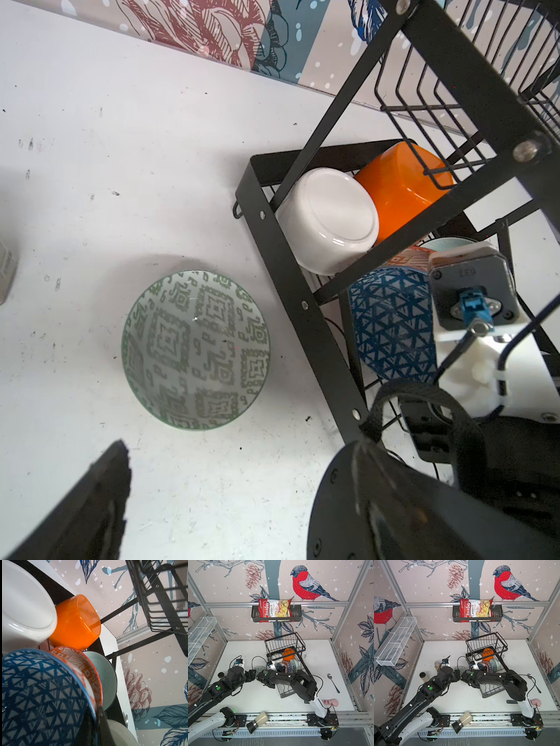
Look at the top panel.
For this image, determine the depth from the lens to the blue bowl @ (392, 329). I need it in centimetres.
29.7

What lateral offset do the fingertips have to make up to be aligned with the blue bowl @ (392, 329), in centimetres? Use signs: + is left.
-14.7

